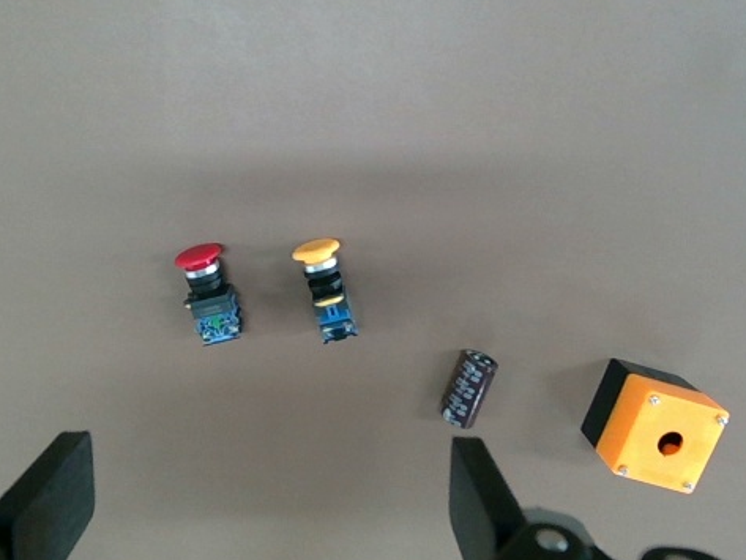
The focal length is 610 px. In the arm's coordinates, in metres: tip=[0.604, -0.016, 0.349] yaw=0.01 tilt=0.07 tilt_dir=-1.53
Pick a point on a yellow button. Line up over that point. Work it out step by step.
Yellow button: pixel (316, 251)
Where the gripper would land: (299, 222)
Error right in the picture: about 0.014 m
Error up in the picture: about -0.019 m
Picture right, in the arm's axes = (cos(yaw), sin(yaw)) = (cos(0.01), sin(0.01)) = (1.000, 0.010)
Picture up, in the arm's axes = (-sin(yaw), cos(yaw)) = (-0.010, 1.000)
Move = error right * picture right + error up * picture up = 0.014 * (1.000, 0.010) + (-0.019) * (-0.010, 1.000) = (0.014, -0.019) m
New position = tip + move = (0.604, -0.016) + (0.014, -0.019) = (0.618, -0.035) m
Length of the move = sqrt(0.014^2 + (-0.019)^2) = 0.024 m
Lined up already (within 0.02 m)? 0.024 >= 0.02, so no
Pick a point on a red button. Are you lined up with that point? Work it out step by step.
Red button: pixel (196, 257)
Where the gripper would land: (299, 222)
Error right in the picture: about -0.082 m
Error up in the picture: about -0.023 m
Picture right, in the arm's axes = (cos(yaw), sin(yaw)) = (cos(0.01), sin(0.01)) = (1.000, 0.010)
Picture up, in the arm's axes = (-sin(yaw), cos(yaw)) = (-0.010, 1.000)
Move = error right * picture right + error up * picture up = -0.082 * (1.000, 0.010) + (-0.023) * (-0.010, 1.000) = (-0.082, -0.024) m
New position = tip + move = (0.604, -0.016) + (-0.082, -0.024) = (0.522, -0.040) m
Length of the move = sqrt((-0.082)^2 + (-0.024)^2) = 0.085 m
Lined up (within 0.02 m)? 0.085 >= 0.02, so no
